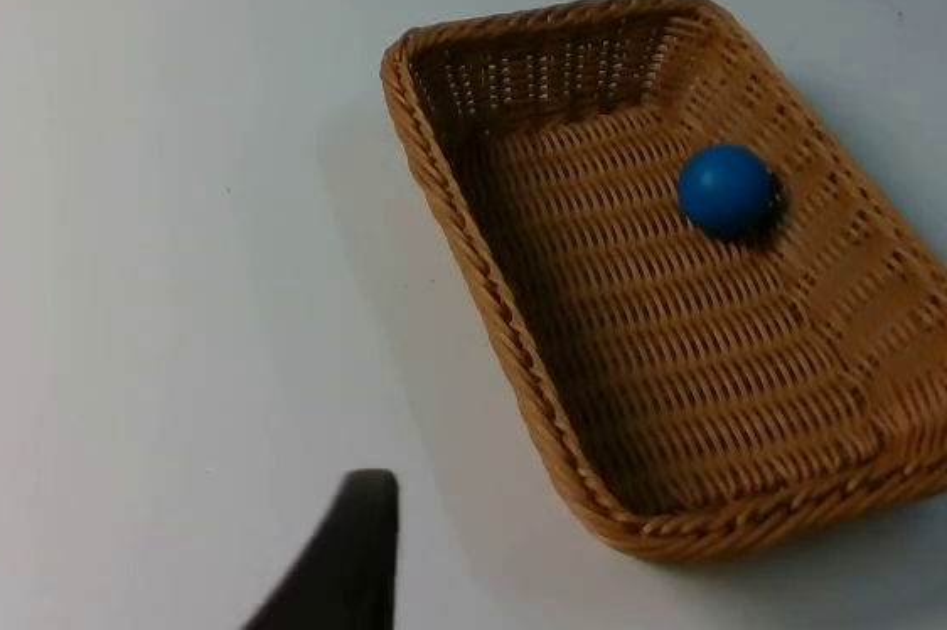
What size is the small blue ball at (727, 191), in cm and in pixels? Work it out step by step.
Actual span ≈ 4.6 cm
Edges: (692, 157), (760, 224)
Span in pixels = sqrt((760 - 692)^2 + (224 - 157)^2) = 95 px
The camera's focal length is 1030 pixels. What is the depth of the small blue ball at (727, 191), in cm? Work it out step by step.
Distance from the camera = focal length * actual span / span in pixels = 1030 * 4.6 / 95 = 49.9 cm
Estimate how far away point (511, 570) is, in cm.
41.5
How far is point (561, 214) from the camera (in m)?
0.533
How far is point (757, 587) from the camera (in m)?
0.417
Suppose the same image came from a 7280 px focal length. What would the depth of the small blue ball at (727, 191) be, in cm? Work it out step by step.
Distance from the camera = focal length * actual span / span in pixels = 7280 * 4.6 / 95 = 352.5 cm
